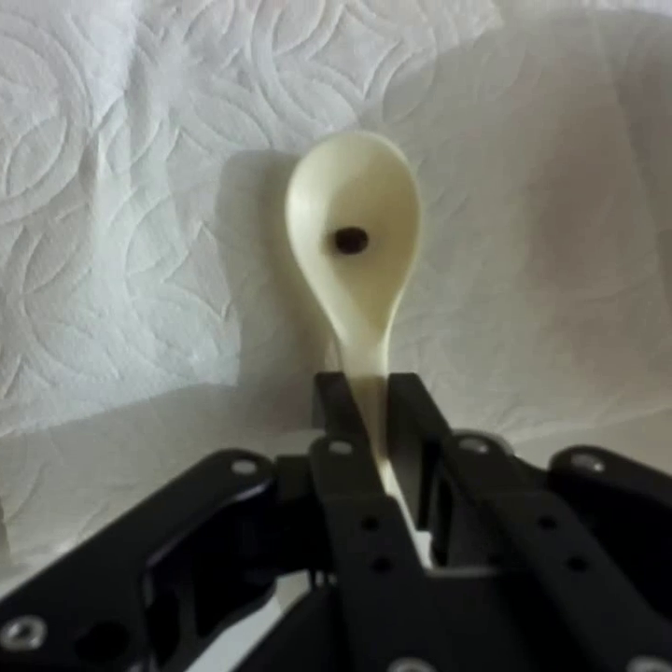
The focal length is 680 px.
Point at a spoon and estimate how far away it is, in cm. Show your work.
Position in the image: (361, 298)
Endpoints: (339, 134), (384, 406)
Apparent span = sqrt((384 - 339)^2 + (406 - 134)^2) = 276 px
True span ≈ 6.9 cm
Depth = focal length * true span / apparent span = 680 * 6.9 / 276 = 17.0 cm
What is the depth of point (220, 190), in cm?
18.7
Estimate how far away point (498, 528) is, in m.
0.10
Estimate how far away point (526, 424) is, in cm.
18.3
